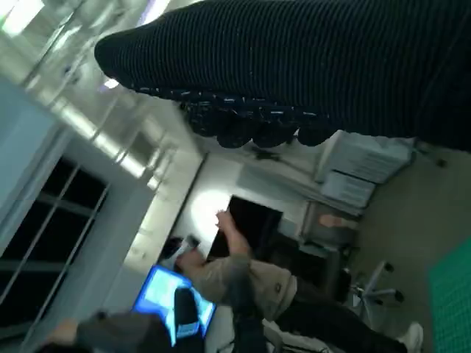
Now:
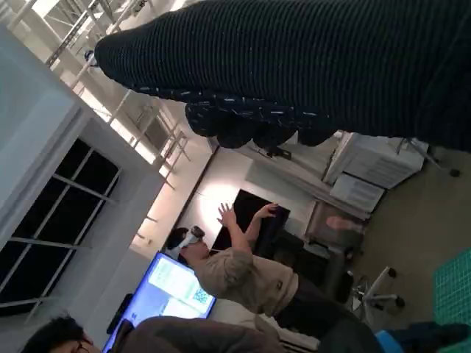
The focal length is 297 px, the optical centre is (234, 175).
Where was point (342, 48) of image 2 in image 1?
on the gripper
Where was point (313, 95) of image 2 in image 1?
on the gripper
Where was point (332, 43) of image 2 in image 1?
on the gripper
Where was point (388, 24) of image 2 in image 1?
on the gripper
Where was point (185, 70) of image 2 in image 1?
on the gripper
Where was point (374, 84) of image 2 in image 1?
on the gripper
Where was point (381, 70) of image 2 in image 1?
on the gripper
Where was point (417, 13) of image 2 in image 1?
on the gripper
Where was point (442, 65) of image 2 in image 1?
on the gripper
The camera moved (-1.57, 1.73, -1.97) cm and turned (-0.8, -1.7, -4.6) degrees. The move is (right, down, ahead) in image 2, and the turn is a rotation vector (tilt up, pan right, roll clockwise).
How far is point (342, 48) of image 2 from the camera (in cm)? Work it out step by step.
Match in image 1: it moves with the camera, so can't triangulate
Estimated depth ≈ 6.6 cm
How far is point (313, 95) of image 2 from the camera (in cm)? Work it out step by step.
Match in image 1: it moves with the camera, so can't triangulate
Estimated depth ≈ 7.2 cm
